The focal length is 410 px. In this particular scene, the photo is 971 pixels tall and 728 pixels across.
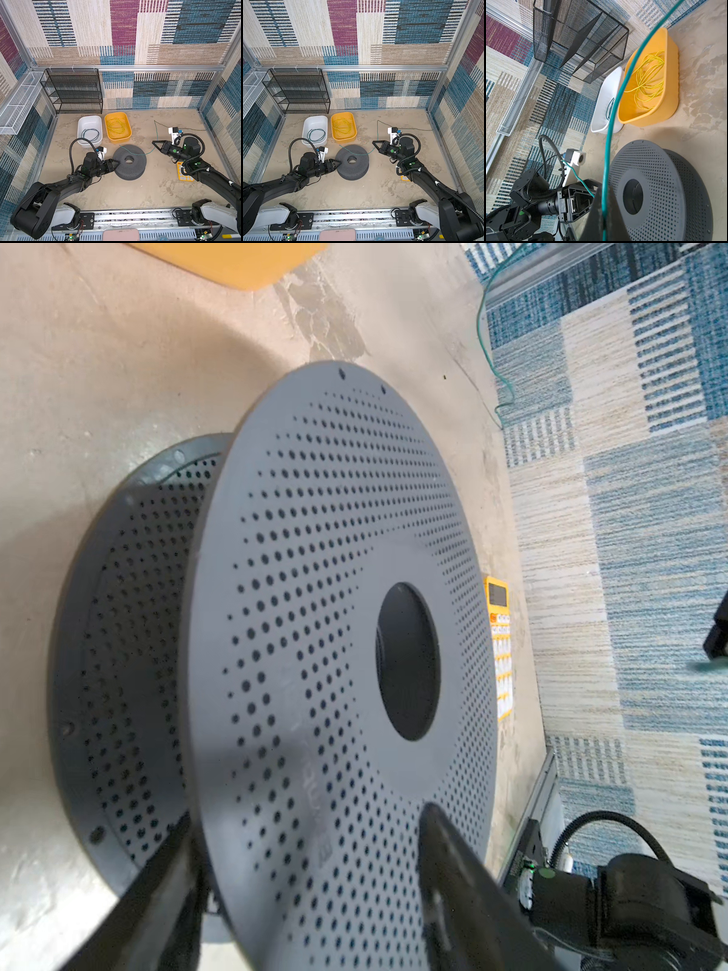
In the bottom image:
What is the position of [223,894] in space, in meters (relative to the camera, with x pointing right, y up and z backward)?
(-0.025, -0.046, -0.069)

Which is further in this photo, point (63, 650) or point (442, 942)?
point (63, 650)

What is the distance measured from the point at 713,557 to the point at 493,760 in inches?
23.26

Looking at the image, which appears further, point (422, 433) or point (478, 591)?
point (478, 591)

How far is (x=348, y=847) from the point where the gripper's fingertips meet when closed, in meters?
0.014

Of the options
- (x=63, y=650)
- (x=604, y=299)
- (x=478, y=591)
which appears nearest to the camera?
(x=63, y=650)

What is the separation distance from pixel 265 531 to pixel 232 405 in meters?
0.115

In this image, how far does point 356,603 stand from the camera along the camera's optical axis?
4.83 inches

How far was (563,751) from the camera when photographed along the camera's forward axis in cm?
73.3

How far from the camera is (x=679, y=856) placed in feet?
2.189

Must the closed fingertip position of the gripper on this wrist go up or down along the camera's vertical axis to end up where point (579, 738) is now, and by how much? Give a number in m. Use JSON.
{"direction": "down", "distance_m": 0.152}

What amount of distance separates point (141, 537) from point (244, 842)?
0.321ft

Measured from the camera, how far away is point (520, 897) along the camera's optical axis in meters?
0.425

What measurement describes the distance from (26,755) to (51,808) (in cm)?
1.6

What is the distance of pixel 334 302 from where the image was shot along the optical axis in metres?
0.264

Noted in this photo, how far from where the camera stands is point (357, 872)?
4.12 inches

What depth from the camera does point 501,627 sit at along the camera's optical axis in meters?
0.466

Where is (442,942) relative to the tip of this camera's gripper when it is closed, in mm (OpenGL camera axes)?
(27, -13, 11)

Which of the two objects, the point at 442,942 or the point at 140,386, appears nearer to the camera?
the point at 442,942

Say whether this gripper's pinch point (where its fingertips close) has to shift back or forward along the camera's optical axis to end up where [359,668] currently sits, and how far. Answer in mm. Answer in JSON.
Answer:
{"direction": "forward", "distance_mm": 25}

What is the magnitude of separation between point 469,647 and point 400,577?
7.1cm

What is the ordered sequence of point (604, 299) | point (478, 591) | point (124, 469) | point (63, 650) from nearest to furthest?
point (63, 650) → point (124, 469) → point (478, 591) → point (604, 299)

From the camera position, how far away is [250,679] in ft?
0.268

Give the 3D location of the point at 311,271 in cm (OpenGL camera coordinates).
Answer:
(-3.3, 19.4, -24.4)

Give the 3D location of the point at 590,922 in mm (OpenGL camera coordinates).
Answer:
(196, -259, -393)

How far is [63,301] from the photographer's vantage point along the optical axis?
0.118 m

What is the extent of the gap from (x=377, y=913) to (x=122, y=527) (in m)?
0.128
